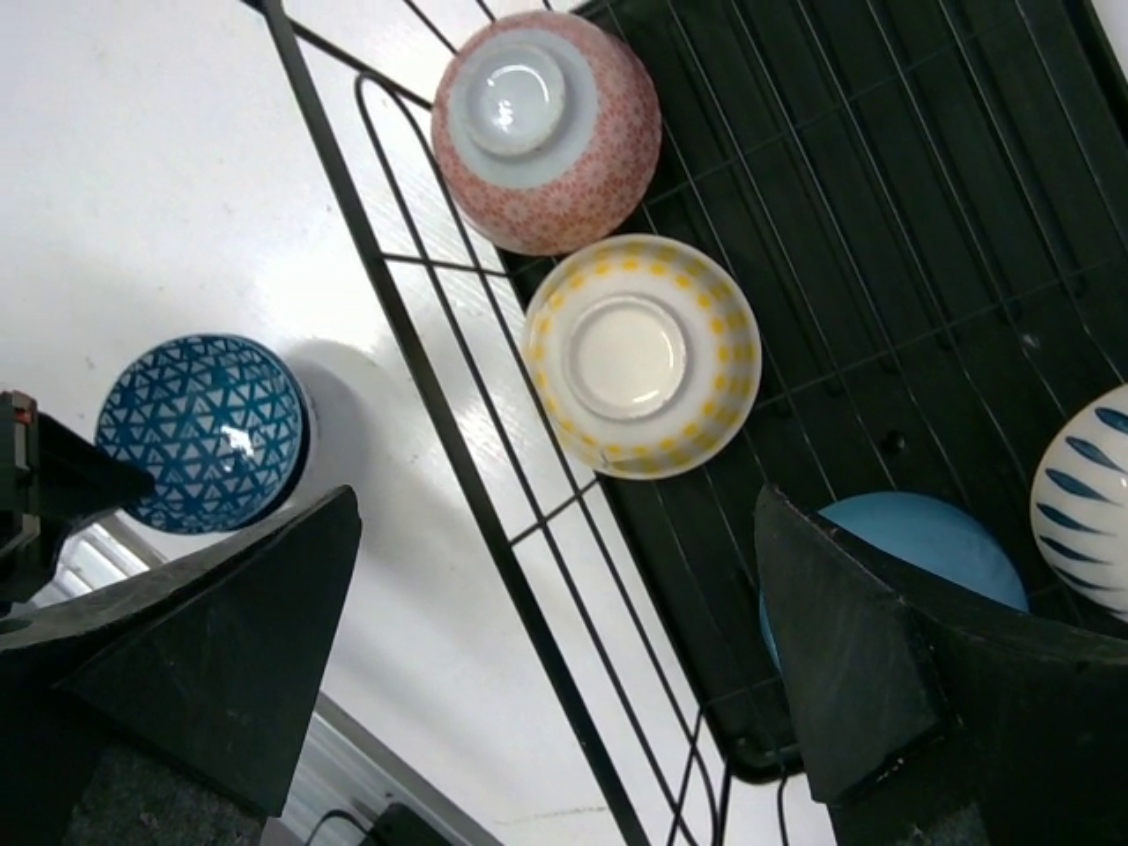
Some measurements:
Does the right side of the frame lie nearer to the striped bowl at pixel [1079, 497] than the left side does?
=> Yes.
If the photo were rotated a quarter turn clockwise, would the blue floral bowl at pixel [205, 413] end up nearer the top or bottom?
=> Top.
